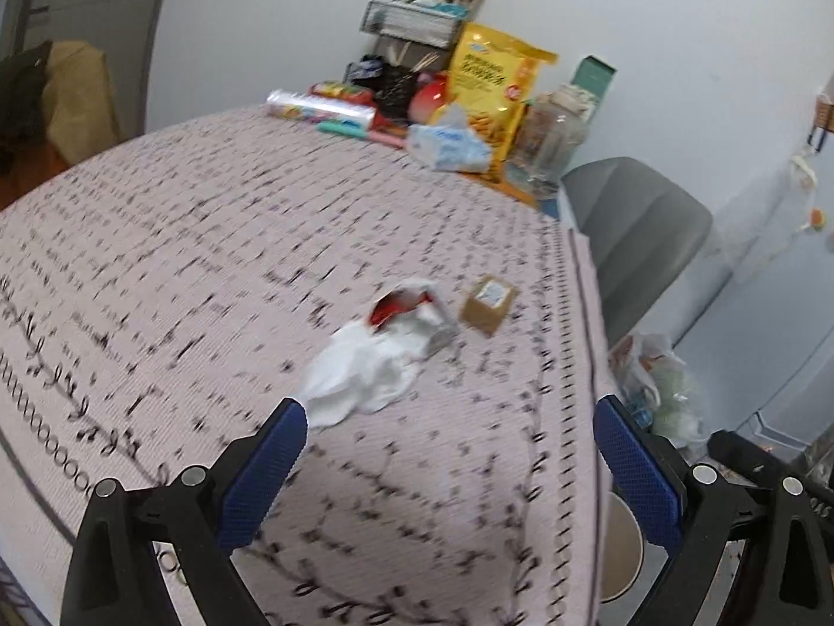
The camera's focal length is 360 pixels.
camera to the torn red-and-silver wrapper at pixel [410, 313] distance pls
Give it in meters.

0.243 meters

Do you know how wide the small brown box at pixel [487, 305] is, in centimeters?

3.5 centimeters

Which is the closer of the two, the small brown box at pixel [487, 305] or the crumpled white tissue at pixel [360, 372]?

the crumpled white tissue

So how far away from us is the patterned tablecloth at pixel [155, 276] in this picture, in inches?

8.2 inches

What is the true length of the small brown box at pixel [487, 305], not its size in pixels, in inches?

2.0 inches

